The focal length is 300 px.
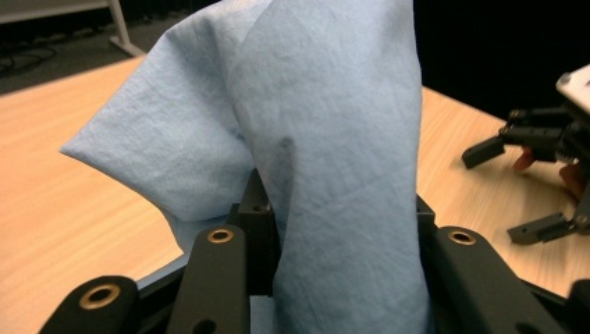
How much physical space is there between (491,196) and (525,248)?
0.191 feet

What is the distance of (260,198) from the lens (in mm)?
82

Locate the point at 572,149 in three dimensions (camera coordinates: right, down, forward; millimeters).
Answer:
(241, -15, 260)

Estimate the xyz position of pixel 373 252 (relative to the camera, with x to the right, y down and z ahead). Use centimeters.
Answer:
(1.6, 1.7, 6.1)

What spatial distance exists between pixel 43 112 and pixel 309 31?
0.374 metres

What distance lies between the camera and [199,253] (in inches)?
2.48

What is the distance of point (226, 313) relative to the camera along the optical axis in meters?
0.049

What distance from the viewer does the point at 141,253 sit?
217mm

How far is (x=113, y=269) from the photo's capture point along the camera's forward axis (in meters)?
0.207

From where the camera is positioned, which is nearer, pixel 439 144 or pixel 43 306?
pixel 43 306

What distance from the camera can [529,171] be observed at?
0.330 meters

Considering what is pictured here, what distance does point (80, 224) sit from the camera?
0.229m

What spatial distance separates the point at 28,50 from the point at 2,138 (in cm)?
204.9

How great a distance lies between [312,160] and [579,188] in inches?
14.06

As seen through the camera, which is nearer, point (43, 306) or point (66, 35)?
point (43, 306)

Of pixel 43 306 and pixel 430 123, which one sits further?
pixel 430 123

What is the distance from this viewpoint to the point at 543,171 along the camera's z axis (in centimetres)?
33.2
